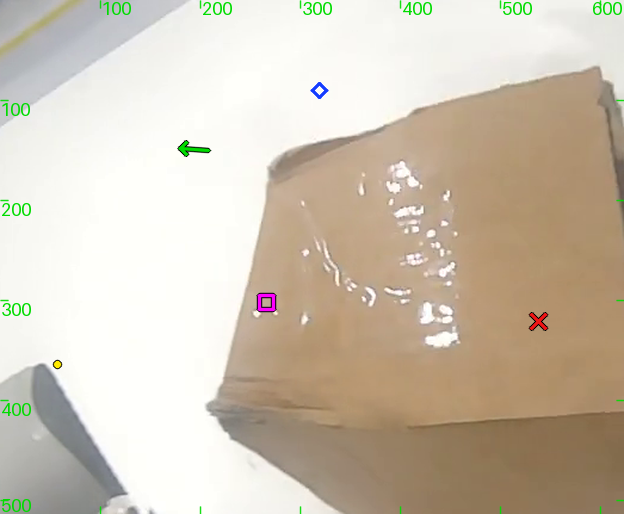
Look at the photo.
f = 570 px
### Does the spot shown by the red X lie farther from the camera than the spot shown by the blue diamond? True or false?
False

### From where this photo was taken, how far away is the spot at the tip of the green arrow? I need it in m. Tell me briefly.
Estimated at 0.350 m.

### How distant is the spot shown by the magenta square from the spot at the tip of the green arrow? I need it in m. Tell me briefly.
I'd say 0.247 m.

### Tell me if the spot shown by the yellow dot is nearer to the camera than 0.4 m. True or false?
True

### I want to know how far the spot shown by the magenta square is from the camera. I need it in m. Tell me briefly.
0.120 m, roughly.

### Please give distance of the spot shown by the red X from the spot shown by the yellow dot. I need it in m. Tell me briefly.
Looks like 0.248 m.

